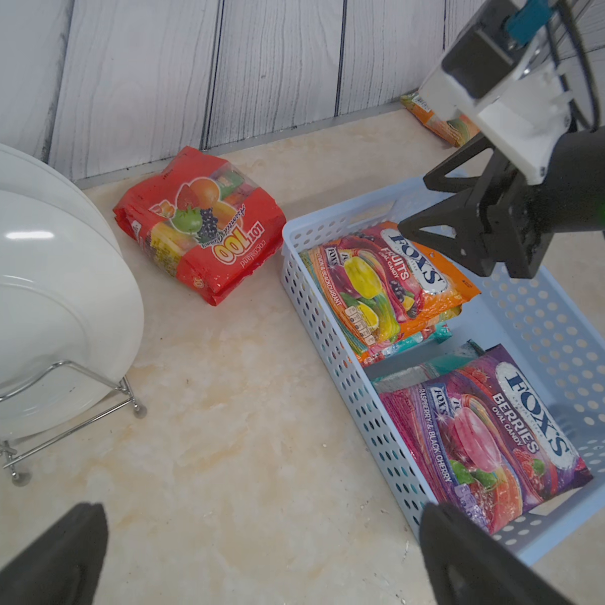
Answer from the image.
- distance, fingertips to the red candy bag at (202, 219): 33 centimetres
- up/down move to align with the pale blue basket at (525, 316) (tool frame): 8 centimetres down
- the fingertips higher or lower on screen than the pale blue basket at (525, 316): lower
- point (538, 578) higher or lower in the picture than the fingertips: lower
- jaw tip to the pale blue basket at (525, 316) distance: 43 centimetres
